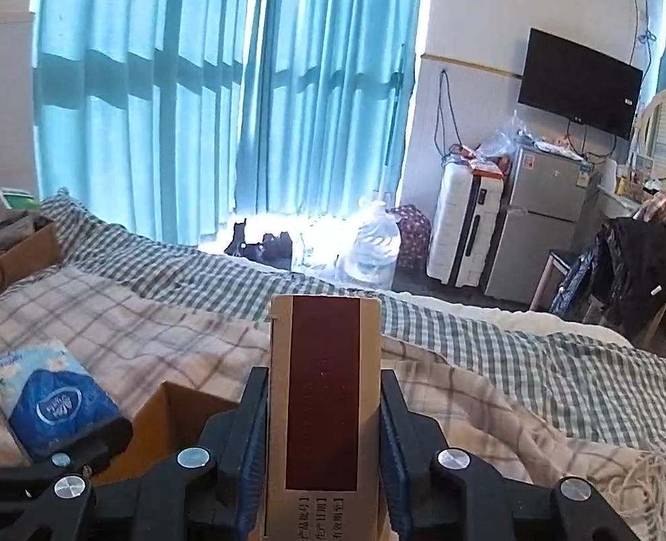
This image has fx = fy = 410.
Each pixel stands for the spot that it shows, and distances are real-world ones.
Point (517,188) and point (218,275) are 159.9 cm apart.
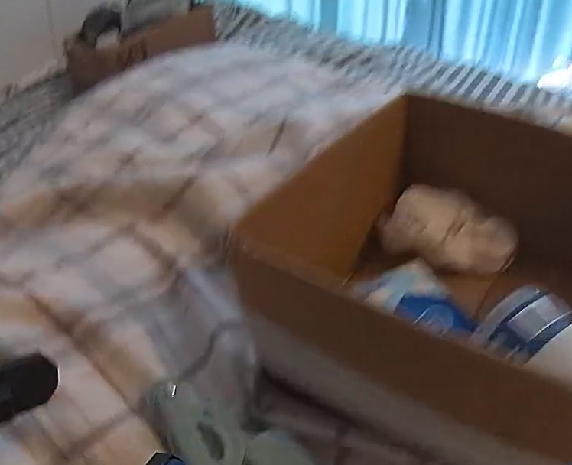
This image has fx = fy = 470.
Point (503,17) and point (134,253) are 234.7 cm apart.
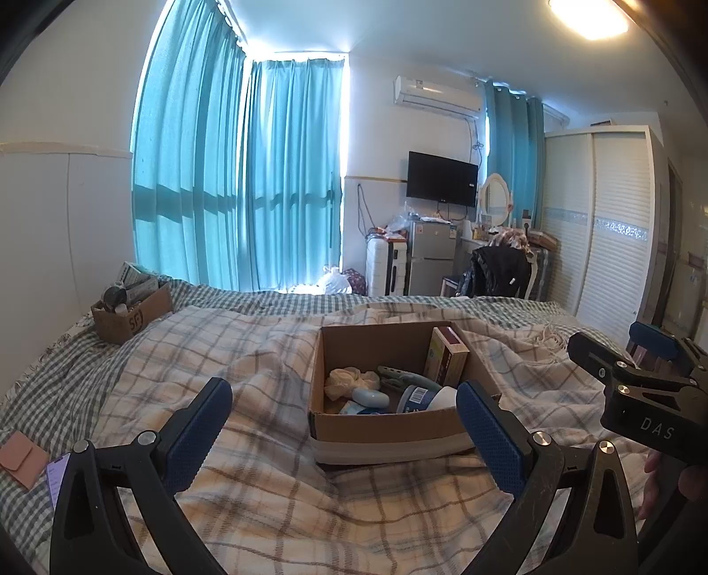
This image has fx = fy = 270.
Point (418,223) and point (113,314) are 206.8 cm apart.
